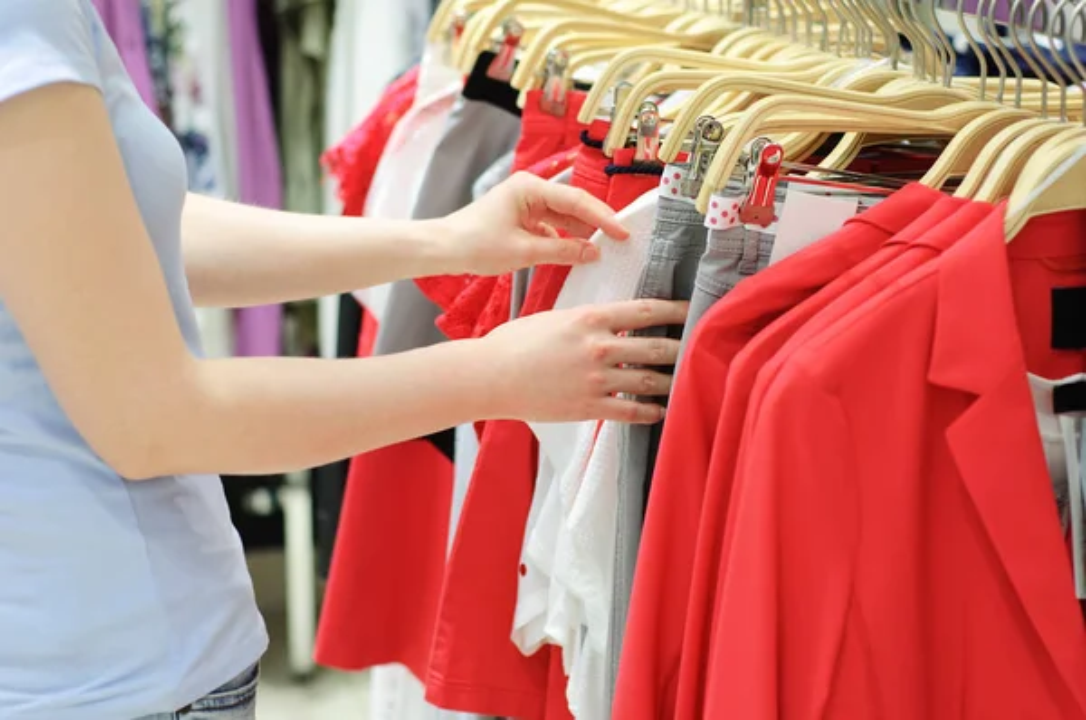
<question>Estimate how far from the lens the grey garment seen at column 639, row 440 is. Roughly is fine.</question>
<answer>2.0 metres</answer>
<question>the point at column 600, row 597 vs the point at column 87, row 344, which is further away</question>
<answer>The point at column 600, row 597</answer>
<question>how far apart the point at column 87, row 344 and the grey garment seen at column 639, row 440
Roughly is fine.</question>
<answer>0.5 metres</answer>
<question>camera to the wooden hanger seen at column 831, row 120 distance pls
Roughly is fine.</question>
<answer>1.9 metres</answer>
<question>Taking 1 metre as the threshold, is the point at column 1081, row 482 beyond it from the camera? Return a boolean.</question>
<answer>True</answer>
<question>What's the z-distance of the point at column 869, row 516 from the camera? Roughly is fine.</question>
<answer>1.8 metres</answer>
